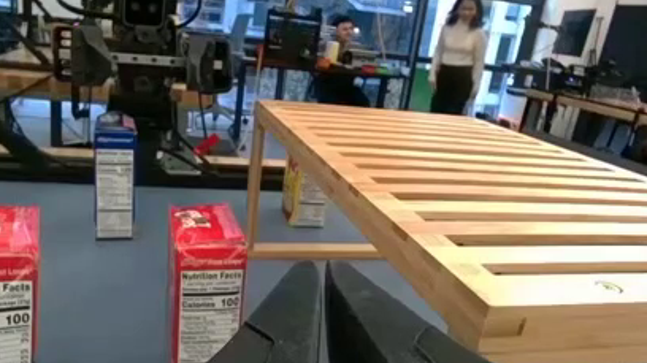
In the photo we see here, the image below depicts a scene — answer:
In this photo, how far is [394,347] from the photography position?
0.068 meters

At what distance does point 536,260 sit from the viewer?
188mm

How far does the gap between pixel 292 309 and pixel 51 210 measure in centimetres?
52.3

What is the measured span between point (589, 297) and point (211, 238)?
197 mm

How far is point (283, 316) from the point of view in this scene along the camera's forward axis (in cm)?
7.8

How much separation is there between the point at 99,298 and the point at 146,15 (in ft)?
1.006

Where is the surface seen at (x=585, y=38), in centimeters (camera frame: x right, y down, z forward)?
(164.4, -89.6, 341.4)

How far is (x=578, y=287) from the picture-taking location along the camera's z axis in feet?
0.568

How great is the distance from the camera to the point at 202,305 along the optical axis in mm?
301

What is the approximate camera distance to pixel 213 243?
29.1 cm

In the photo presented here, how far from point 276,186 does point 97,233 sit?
0.302 meters

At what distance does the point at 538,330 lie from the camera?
0.158 m

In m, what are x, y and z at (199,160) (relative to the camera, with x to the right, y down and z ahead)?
(-0.176, -0.029, 0.717)

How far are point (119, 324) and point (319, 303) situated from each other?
31.6 centimetres

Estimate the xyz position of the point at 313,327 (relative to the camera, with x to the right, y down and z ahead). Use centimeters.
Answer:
(-0.2, 2.1, 7.5)

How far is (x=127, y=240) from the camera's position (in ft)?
1.602

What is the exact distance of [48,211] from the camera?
51.9 cm
